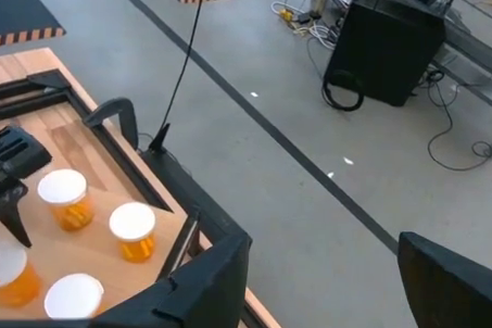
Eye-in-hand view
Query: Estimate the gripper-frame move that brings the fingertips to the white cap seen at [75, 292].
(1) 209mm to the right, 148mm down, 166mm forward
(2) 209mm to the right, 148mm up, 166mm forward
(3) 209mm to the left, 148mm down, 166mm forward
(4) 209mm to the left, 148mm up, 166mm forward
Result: (3) 209mm to the left, 148mm down, 166mm forward
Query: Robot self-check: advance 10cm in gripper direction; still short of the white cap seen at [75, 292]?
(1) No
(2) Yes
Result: (2) Yes
